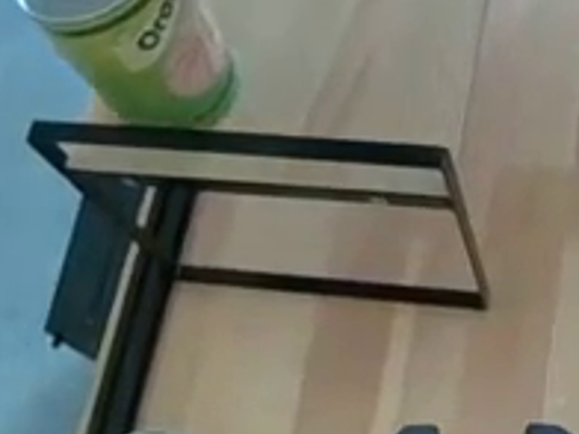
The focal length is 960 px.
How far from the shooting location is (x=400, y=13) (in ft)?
1.580

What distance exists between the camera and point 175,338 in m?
0.604

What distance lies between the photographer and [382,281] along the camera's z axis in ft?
1.905

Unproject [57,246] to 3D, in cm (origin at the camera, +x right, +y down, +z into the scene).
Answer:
(-39.5, 5.4, 169.9)

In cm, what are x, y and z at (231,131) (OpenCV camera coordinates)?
(-2.5, -3.8, 44.0)

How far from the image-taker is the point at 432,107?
45.2 cm

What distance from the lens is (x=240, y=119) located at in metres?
0.482

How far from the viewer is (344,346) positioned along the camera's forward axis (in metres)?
0.569

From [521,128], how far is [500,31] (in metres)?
0.076

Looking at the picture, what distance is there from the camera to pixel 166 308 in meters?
0.615

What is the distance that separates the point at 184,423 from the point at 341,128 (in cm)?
22.1

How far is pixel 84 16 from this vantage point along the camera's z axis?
1.322ft

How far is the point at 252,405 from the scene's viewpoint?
0.570 meters

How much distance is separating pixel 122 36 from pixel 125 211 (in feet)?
0.498

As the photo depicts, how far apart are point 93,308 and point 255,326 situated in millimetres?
524

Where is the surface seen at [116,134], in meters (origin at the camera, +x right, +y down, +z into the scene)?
(-0.079, -0.038, 0.462)

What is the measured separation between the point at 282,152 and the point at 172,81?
0.204 feet

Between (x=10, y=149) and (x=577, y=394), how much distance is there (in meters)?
1.483
